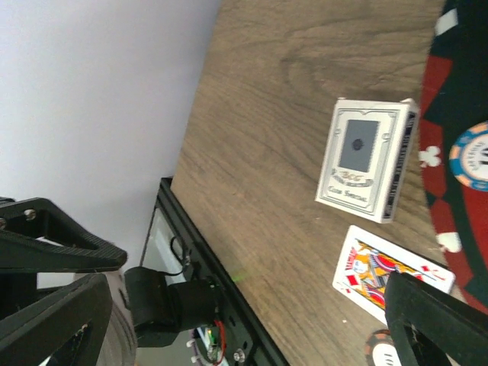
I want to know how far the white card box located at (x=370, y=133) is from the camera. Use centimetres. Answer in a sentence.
The range from the camera to the white card box located at (x=370, y=133) is 23.0 cm.
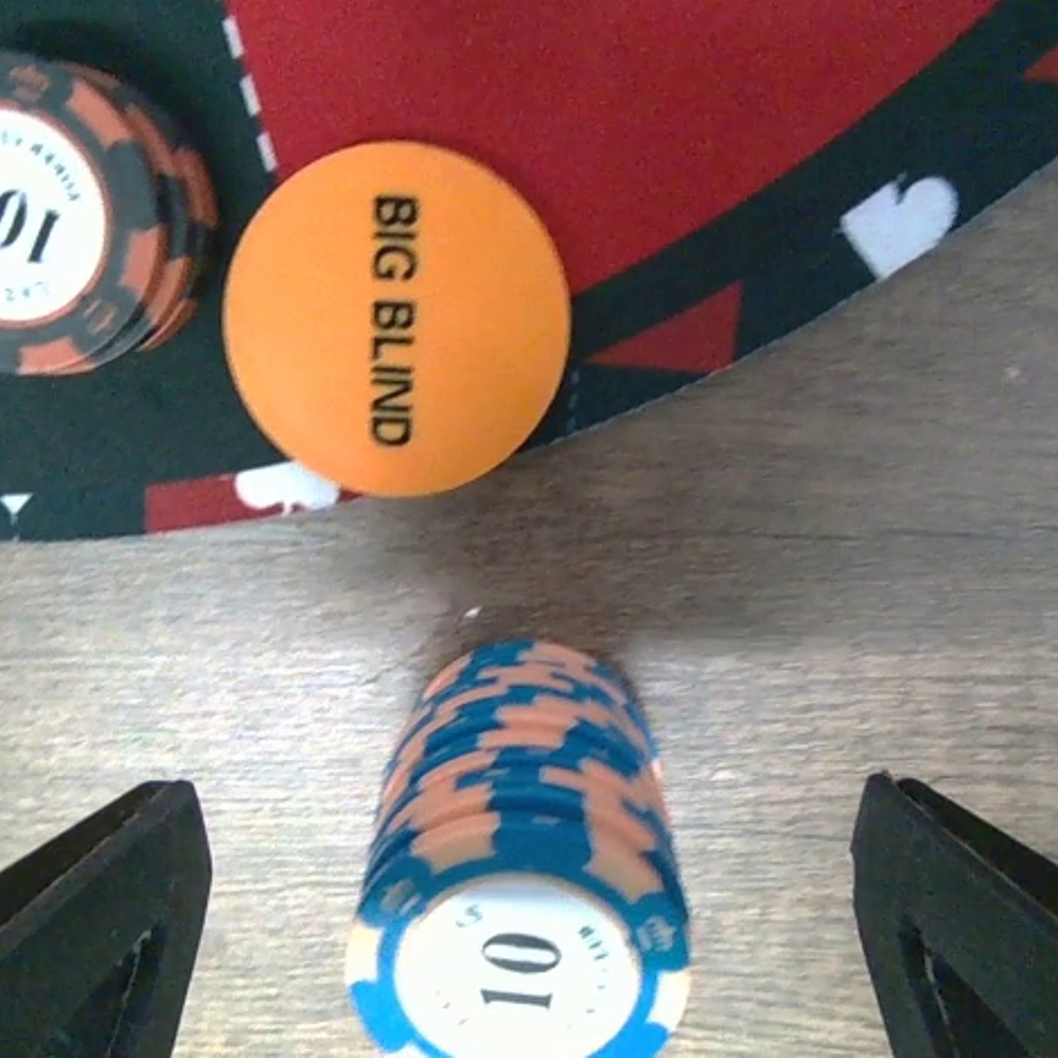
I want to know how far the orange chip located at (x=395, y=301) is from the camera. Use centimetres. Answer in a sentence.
The range from the camera to the orange chip located at (x=395, y=301) is 12.3 cm.
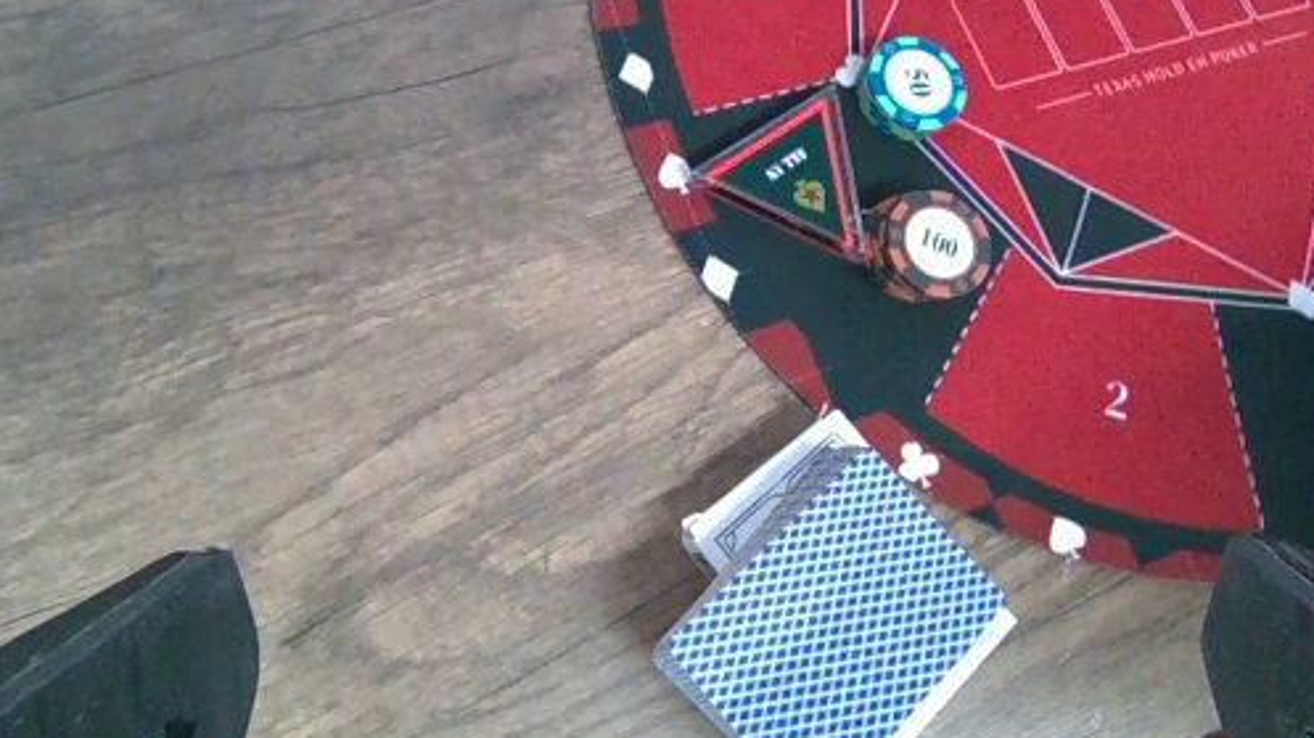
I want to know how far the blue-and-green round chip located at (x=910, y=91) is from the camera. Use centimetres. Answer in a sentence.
The range from the camera to the blue-and-green round chip located at (x=910, y=91) is 39.7 cm.
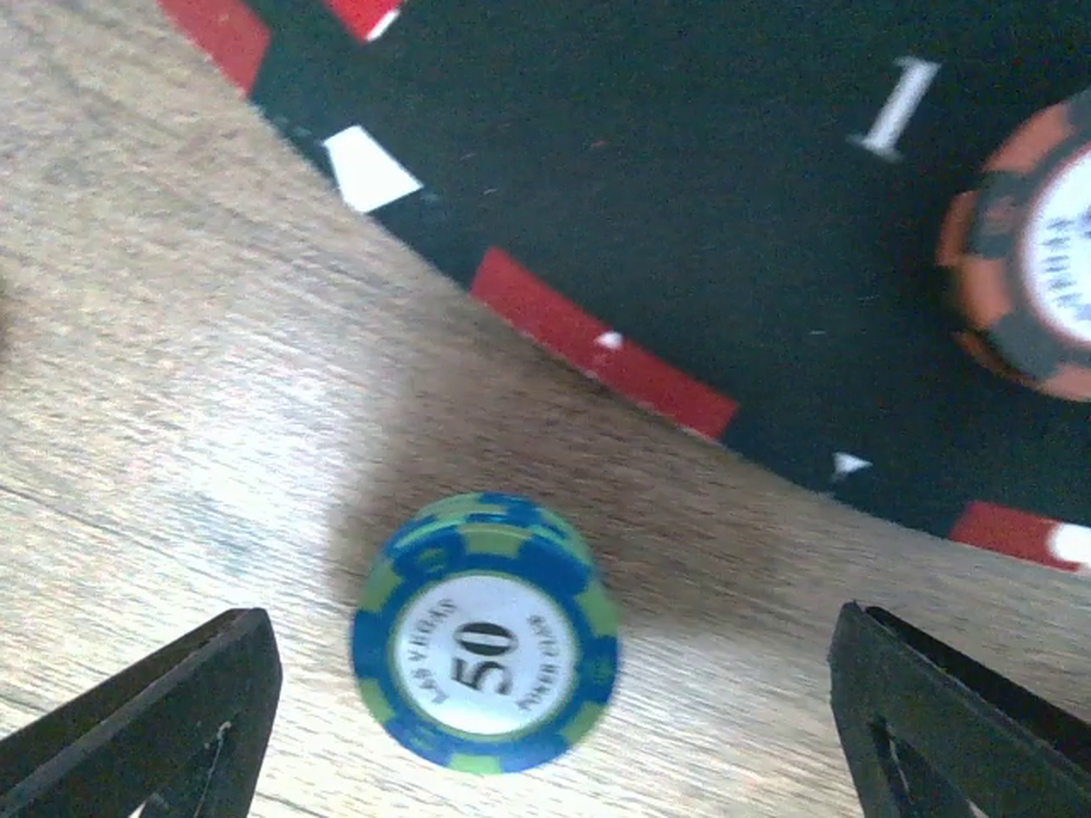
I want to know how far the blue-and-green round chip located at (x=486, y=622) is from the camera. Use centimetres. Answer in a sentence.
The range from the camera to the blue-and-green round chip located at (x=486, y=622) is 9.5 cm.
